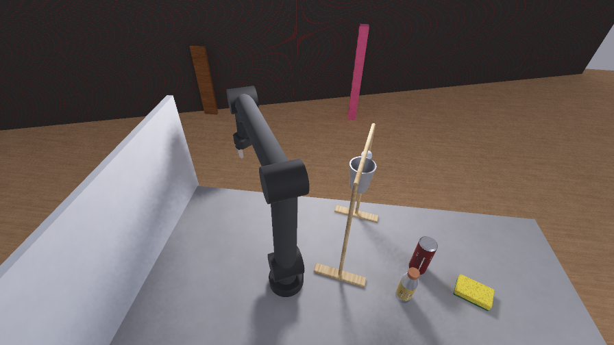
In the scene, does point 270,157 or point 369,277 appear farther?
point 369,277

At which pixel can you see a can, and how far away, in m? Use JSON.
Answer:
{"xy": [423, 254], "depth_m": 0.885}

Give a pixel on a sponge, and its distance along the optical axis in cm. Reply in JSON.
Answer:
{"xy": [474, 292], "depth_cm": 88.7}

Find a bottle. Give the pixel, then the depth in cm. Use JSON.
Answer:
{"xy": [408, 285], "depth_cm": 82.9}

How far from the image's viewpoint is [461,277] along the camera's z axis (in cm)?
92.2

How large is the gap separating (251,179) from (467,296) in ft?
6.49

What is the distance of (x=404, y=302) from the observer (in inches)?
34.76

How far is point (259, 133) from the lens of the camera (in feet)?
2.44

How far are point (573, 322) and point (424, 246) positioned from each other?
0.46 m

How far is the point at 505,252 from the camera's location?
1026mm

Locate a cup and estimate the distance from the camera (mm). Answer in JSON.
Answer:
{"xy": [364, 176], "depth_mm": 760}

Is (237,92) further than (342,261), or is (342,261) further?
(237,92)

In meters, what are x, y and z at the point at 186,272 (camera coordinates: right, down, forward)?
(-0.374, 0.308, 0.945)

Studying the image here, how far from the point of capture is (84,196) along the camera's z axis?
66.1 centimetres

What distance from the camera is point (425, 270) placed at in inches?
36.96

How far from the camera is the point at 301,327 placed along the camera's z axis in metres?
0.83

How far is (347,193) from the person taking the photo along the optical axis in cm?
250.0

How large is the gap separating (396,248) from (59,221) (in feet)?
2.98

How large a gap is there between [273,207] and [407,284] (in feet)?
1.45

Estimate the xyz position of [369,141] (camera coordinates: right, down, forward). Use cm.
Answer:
(16.5, -8.2, 80.7)

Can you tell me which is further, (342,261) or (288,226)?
(342,261)
